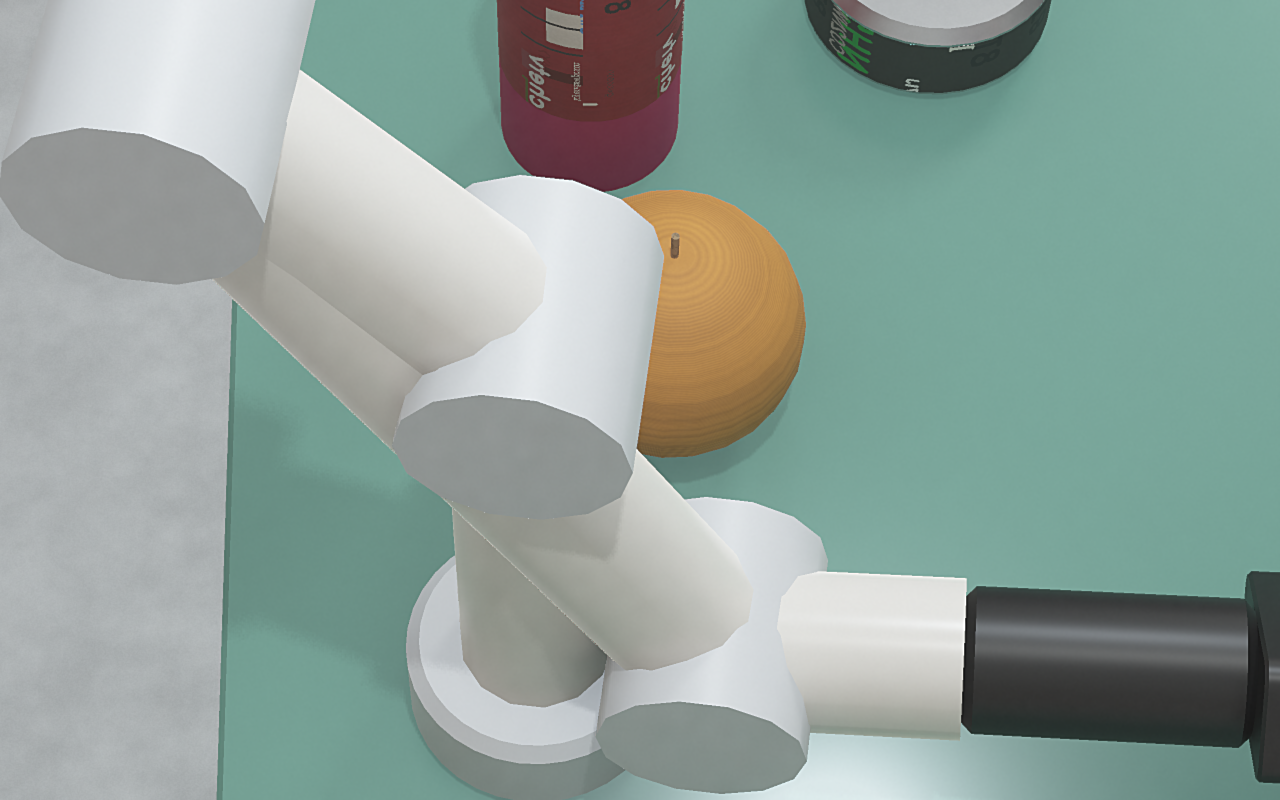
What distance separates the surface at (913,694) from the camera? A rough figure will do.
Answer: Around 83 centimeters.
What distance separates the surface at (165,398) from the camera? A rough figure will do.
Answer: Around 176 centimeters.
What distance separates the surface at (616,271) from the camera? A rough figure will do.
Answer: Around 74 centimeters.
